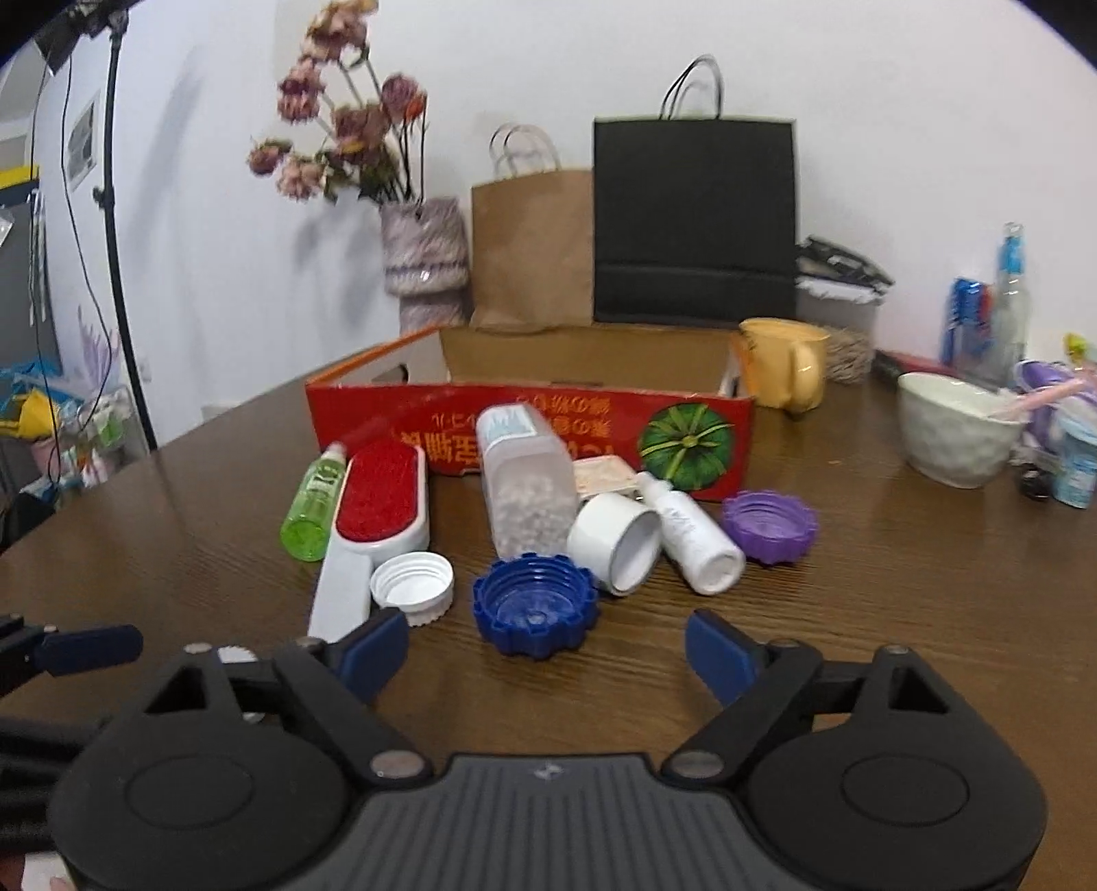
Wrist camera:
(1) To put the white bottle at [710, 561] where the bowl at [950, 437] is, should it go right or left in the photo?
Solution: right
(2) Which horizontal direction does the white bottle at [710, 561] take toward the green bottle at [306, 530] in this image, right or left?
Solution: left
(3) Does the white bottle at [710, 561] have a width smaller than 11 mm?
Solution: nope
(4) Horizontally in the photo, is the path from the cardboard box at [653, 397] to the bowl at [950, 437] to the right or to the left?
Solution: right
(5) To reach the white bottle at [710, 561], which vertical direction in the picture must the cardboard box at [653, 397] travel?
Solution: down
